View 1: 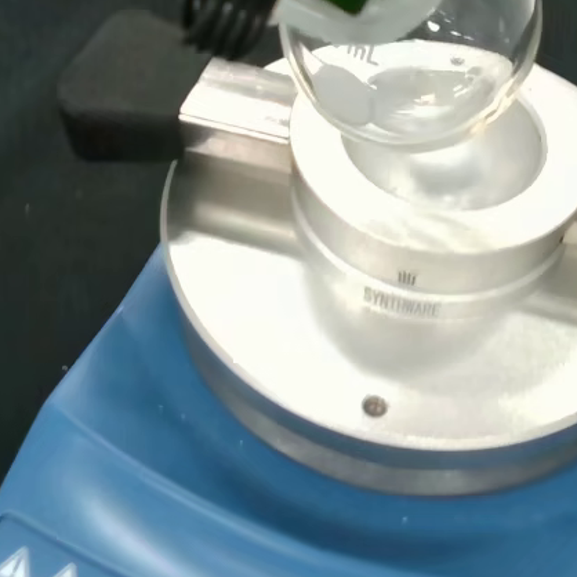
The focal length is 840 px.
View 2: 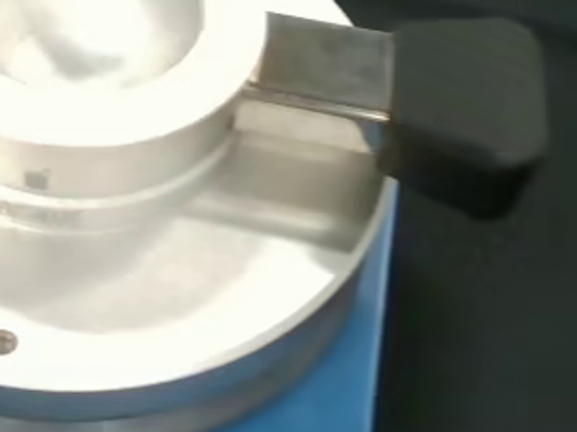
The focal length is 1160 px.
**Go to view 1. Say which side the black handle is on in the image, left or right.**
left

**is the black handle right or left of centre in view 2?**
right

